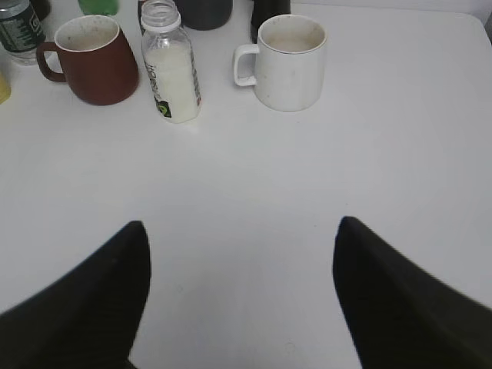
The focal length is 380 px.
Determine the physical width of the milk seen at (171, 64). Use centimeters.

Looks like 5.1cm.

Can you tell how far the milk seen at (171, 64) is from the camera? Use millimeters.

Maybe 398mm.

